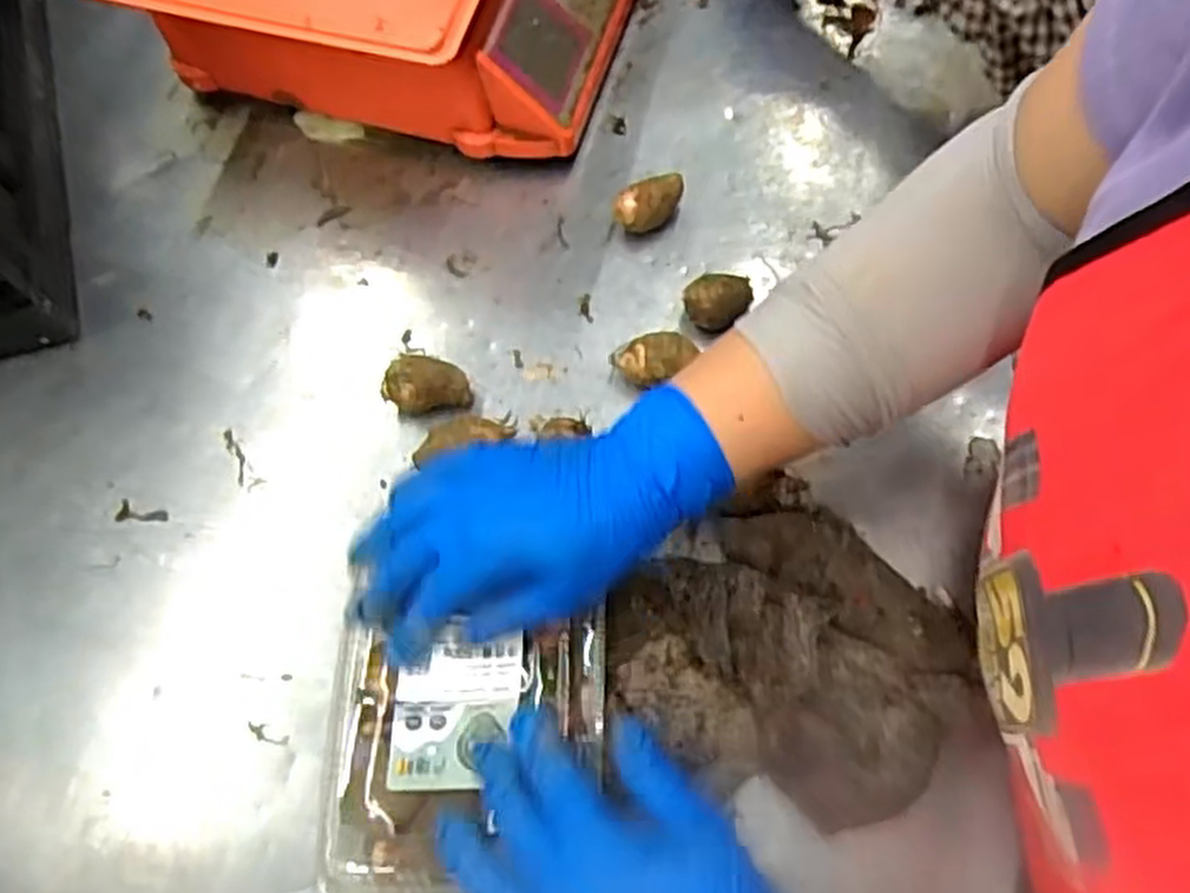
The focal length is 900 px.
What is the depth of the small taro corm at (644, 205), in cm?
59.6
